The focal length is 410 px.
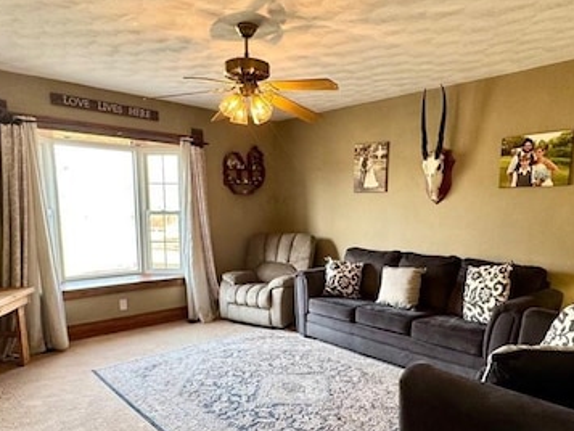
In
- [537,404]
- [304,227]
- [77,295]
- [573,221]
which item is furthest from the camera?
[304,227]

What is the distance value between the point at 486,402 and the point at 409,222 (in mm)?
3177

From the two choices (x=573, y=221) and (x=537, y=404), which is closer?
(x=537, y=404)

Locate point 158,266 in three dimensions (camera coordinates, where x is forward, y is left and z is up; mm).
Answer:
(4968, 1560, -653)

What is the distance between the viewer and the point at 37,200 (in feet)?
12.2

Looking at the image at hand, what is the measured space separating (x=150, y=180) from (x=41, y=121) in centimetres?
130

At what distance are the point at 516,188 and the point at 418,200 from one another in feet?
3.04

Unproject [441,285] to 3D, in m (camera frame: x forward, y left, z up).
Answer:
(3.67, -1.40, -0.66)

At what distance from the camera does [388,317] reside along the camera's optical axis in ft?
11.2

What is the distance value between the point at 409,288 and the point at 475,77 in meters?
1.95

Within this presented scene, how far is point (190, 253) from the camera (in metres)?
4.77

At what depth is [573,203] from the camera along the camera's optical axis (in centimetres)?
333

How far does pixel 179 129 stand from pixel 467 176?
3.09m

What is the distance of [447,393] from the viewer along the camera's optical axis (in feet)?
4.61

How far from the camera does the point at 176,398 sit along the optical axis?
269cm

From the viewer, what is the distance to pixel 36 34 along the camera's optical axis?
9.65 ft

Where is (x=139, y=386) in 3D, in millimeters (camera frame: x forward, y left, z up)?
(2878, 1092, -1279)

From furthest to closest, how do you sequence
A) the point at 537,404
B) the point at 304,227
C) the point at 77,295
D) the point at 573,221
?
1. the point at 304,227
2. the point at 77,295
3. the point at 573,221
4. the point at 537,404

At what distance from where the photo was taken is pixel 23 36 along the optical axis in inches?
117

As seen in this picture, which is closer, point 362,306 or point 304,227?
point 362,306

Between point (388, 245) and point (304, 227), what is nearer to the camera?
point (388, 245)

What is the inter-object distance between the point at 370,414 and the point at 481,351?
0.98 m

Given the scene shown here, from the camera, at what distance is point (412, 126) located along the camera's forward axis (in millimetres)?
4388
